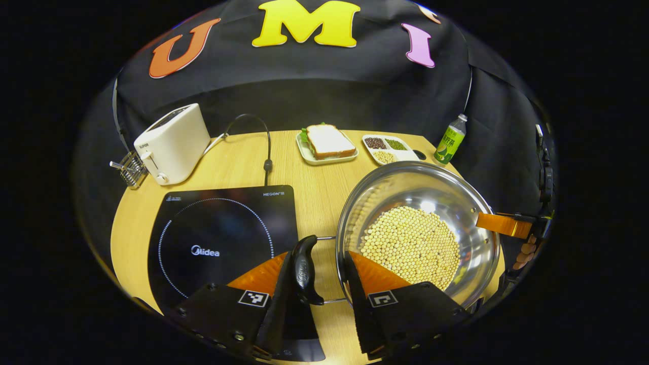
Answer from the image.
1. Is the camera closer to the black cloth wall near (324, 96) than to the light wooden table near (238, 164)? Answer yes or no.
no
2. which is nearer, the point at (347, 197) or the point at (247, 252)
Between the point at (347, 197) and the point at (247, 252), the one more in the foreground is the point at (247, 252).
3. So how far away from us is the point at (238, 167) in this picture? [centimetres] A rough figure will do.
The distance from the camera to the point at (238, 167) comes out to 34 centimetres.
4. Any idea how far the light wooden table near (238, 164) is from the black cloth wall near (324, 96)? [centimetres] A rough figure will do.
Going straight from the light wooden table near (238, 164) to the black cloth wall near (324, 96) covers 37 centimetres.
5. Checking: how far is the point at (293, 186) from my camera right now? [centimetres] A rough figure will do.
The distance between the lens and the point at (293, 186) is 31 centimetres.
